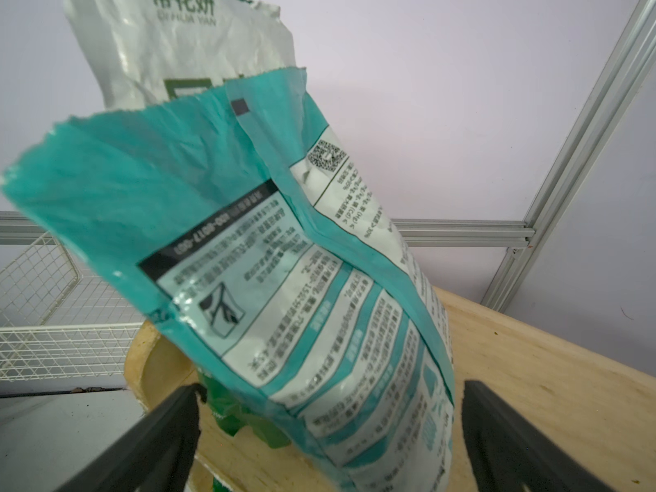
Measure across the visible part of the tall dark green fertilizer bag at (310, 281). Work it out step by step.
Physical size ~ 18.6 cm
Edges: (75, 31), (451, 432)
Size in the image = sqrt((451 - 75)**2 + (432 - 31)**2) = 550 px
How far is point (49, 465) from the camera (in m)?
0.478
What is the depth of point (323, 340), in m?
0.088
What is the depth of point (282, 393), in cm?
7.9
